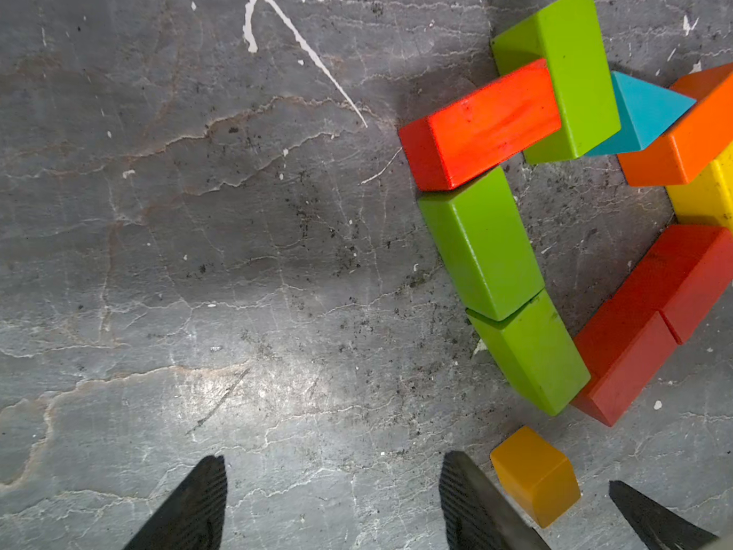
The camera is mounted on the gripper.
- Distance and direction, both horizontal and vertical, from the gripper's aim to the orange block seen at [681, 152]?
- 17 centimetres to the right and 6 centimetres up
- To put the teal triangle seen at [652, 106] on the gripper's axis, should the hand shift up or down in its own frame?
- Up
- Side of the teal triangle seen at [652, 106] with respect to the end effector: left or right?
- Right
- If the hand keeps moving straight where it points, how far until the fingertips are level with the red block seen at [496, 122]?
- Approximately 10 centimetres
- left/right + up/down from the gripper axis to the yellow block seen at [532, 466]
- 11 centimetres to the right and 9 centimetres down
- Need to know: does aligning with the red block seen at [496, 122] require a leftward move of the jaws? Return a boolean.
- False
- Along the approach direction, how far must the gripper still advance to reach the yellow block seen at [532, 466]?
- Approximately 7 centimetres
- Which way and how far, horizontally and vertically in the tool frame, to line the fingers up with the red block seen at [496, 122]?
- 7 centimetres to the right and 8 centimetres up
